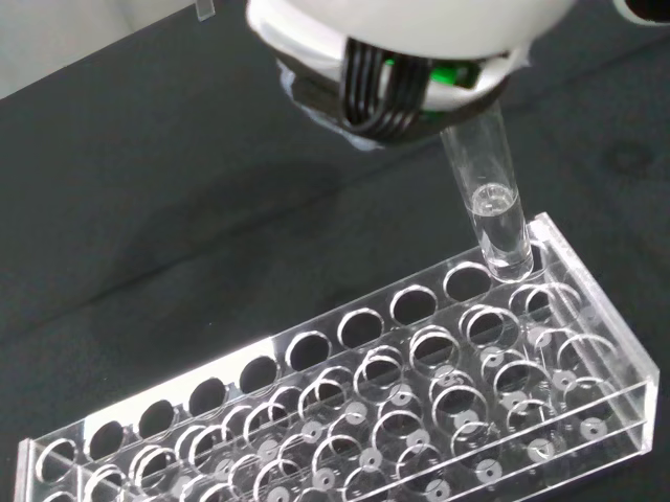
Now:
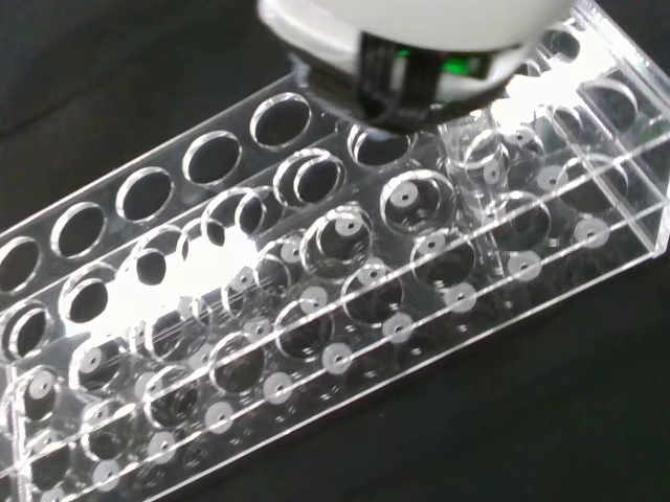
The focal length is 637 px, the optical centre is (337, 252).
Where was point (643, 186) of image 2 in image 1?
[630, 406]
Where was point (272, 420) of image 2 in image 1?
out of view
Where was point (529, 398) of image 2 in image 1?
out of view
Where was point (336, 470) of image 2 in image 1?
out of view
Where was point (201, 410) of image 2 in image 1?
out of view
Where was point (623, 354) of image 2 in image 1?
out of view
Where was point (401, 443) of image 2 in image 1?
out of view
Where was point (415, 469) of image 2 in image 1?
out of view
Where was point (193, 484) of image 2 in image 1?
out of view
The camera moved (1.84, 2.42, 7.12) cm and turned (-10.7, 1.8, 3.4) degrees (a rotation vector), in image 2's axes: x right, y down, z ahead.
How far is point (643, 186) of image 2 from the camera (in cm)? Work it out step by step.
In image 1: (630, 406)
Lens distortion: small
Corrected for the turn = (630, 406) rotated by (10.7, -1.8, -3.4) degrees = (604, 267)
Shift in y = 267 − 186 = 81 px
Pixels from centre = 267 − 252 = 15 px
Depth = (focal length × move down − pixels from centre × move ahead) ÷ shift = (637 × 2.42 − 15 × 7.12) ÷ 81 = (1541.54 − 106.8) ÷ 81 = 1434.74 ÷ 81 = 17.7 cm
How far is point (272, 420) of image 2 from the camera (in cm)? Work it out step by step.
In image 1: out of view, so can't triangulate
Depth by eye ≈ 22.9 cm
